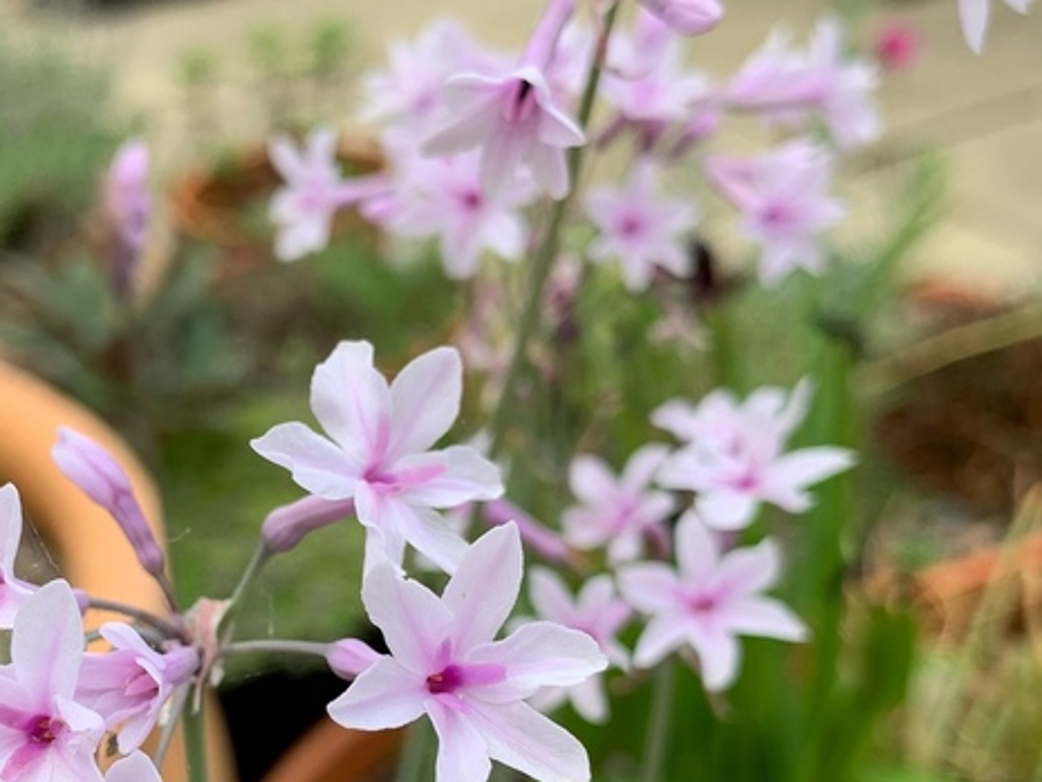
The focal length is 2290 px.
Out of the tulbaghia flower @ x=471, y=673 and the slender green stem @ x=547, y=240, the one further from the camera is the slender green stem.
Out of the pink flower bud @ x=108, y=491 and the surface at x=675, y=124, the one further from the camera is the surface at x=675, y=124.
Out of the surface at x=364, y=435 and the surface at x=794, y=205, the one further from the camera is the surface at x=794, y=205.
